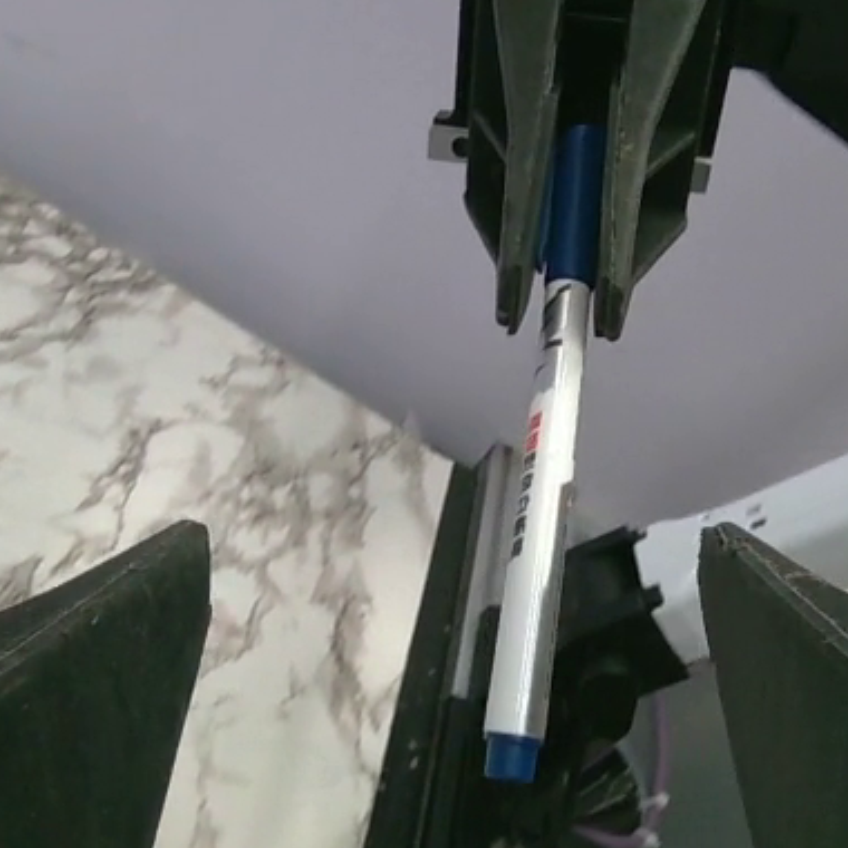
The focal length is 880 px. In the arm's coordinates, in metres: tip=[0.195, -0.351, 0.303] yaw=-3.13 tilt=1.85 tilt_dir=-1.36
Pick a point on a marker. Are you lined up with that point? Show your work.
Marker: at (518, 699)
Where the gripper would land if lowered straight down: below the picture
Offset right in the picture ≈ 0.022 m
Offset up in the picture ≈ -0.012 m (measured in the arm's xy plane; from this camera angle, the point appears above the landing spot)
Picture right, in the arm's axes = (cos(yaw), sin(yaw)) = (cos(-3.13), sin(-3.13)) = (-1.000, -0.012)
Picture up, in the arm's axes = (-sin(yaw), cos(yaw)) = (0.012, -1.000)
Move = offset right · picture right + offset up · picture up = 0.022 · (-1.000, -0.012) + (-0.012) · (0.012, -1.000) = (-0.022, 0.012) m
Goal = tip + move = (0.195, -0.351) + (-0.022, 0.012) = (0.173, -0.339) m
Distance to move = √((-0.022)² + 0.012²) = 0.025 m
Lined up (within 0.02 m)? 0.025 ≥ 0.02, so no
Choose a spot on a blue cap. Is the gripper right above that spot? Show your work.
Blue cap: at (509, 750)
Where the gripper would land if lowered straight down: below the picture
Offset right in the picture ≈ 0.025 m
Offset up in the picture ≈ -0.017 m (measured in the arm's xy plane; from this camera angle, the point appears above the landing spot)
Picture right, in the arm's axes = (cos(yaw), sin(yaw)) = (cos(-3.13), sin(-3.13)) = (-1.000, -0.012)
Picture up, in the arm's axes = (-sin(yaw), cos(yaw)) = (0.012, -1.000)
Move = offset right · picture right + offset up · picture up = 0.025 · (-1.000, -0.012) + (-0.017) · (0.012, -1.000) = (-0.025, 0.017) m
Goal = tip + move = (0.195, -0.351) + (-0.025, 0.017) = (0.170, -0.334) m
Distance to move = √((-0.025)² + 0.017²) = 0.030 m
Lined up (within 0.02 m)? 0.030 ≥ 0.02, so no
